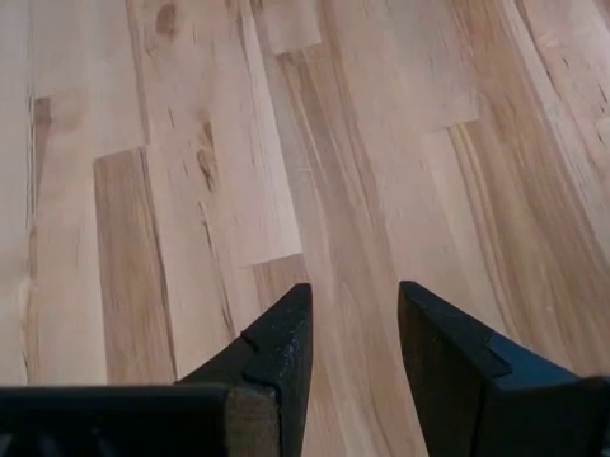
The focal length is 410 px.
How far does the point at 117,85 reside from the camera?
307mm

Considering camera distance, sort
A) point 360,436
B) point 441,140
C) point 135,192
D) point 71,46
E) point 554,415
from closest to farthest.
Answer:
1. point 554,415
2. point 360,436
3. point 441,140
4. point 135,192
5. point 71,46

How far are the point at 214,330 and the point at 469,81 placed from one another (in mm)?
224

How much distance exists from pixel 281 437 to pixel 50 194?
0.292 metres

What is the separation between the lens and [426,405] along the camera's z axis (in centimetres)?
8.4

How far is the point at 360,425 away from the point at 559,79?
0.792ft

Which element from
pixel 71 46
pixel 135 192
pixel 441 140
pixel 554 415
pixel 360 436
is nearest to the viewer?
pixel 554 415

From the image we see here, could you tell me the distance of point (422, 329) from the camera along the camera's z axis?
0.276 feet

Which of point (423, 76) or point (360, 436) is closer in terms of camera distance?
point (360, 436)

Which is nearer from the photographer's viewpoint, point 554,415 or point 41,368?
point 554,415

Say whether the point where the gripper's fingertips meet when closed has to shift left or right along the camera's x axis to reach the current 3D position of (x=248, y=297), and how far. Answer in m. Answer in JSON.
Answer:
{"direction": "left", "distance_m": 0.048}

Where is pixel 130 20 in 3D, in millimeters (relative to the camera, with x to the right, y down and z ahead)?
(-135, -161, 321)

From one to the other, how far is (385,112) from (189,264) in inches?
6.24

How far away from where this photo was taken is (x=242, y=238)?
259mm

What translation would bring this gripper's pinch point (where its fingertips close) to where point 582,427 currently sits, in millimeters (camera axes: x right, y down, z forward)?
(15, 2, -67)

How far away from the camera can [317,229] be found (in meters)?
0.253

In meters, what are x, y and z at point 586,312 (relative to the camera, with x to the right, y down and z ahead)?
(0.152, 0.046, 0.216)

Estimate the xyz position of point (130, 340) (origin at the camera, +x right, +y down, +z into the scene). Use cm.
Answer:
(-10.6, 6.9, 25.3)

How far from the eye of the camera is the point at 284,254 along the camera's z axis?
0.252 meters

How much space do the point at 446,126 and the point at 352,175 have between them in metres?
0.067

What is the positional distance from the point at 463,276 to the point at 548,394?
195 millimetres

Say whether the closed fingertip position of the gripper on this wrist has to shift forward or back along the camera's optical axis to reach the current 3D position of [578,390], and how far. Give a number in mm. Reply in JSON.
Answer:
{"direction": "back", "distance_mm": 67}

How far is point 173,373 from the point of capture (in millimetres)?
244

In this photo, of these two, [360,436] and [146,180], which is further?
[146,180]

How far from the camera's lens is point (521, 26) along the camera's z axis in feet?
0.875

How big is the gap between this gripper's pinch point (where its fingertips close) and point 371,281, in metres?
0.133

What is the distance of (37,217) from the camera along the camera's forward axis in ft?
0.943
